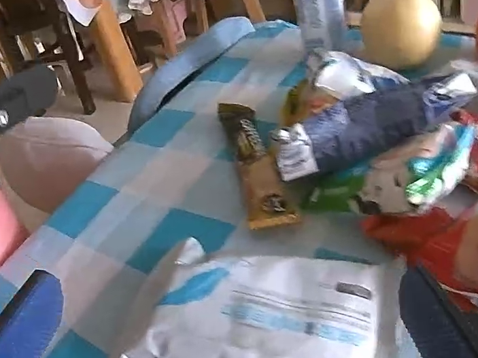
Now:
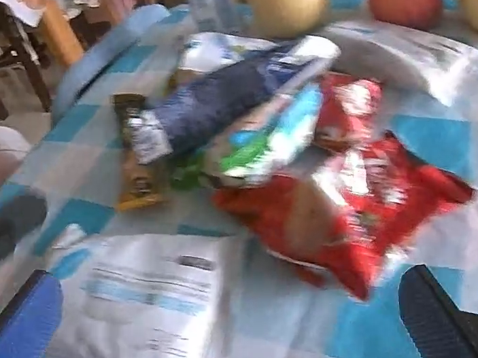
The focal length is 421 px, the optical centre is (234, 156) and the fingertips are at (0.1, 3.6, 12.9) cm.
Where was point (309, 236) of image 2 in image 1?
out of view
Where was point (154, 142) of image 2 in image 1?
[301, 159]
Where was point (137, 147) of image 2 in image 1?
[280, 162]
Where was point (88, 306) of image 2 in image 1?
[233, 334]
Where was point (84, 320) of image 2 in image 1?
[228, 349]
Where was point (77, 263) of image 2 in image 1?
[213, 284]
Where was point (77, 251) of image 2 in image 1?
[211, 270]
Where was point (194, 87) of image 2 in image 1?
[348, 107]
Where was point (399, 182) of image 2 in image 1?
out of view
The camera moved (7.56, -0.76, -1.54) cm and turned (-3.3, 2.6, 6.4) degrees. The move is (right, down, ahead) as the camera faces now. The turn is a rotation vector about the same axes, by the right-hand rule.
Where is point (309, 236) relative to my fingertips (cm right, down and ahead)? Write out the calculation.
Match in image 1: out of view, so can't triangulate
Depth by eye: about 18.9 cm
Right of the camera = (x - centre x) * depth / focal length = (309 - 234) * 18.9 / 421 = 3.4 cm
Down from the camera = (y - centre y) * depth / focal length = (236 - 156) * 18.9 / 421 = 3.6 cm
From the fingertips = (right, down, depth) - fingertips = (3.4, 3.6, 18.9) - (0.1, 3.6, 12.9) = (3.3, 0.0, 6.0) cm
Between the fingers? no
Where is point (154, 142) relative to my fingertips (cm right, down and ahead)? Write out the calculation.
Match in image 1: (301, 159)
Lens distortion: small
With the camera's turn undone = (301, 159) rotated by (3.3, -2.6, -6.4) degrees = (280, 128)
Disparity in x = 280 - 154 = 126 px
Pixels from centre = 280 - 234 = 46 px
Depth = (focal length * move right - pixels from centre * move ahead) / disparity = (421 * 7.56 - 46 * (-1.54)) / 126 = (3182.76 - (-70.84)) / 126 = 3253.6 / 126 = 25.8 cm
Right of the camera = (x - centre x) * depth / focal length = (154 - 234) * 25.8 / 421 = -4.9 cm
Down from the camera = (y - centre y) * depth / focal length = (142 - 156) * 25.8 / 421 = -0.9 cm
From the fingertips = (right, down, depth) - fingertips = (-4.9, -0.9, 25.8) - (0.1, 3.6, 12.9) = (-5.0, -4.5, 12.9) cm
Between the fingers? no
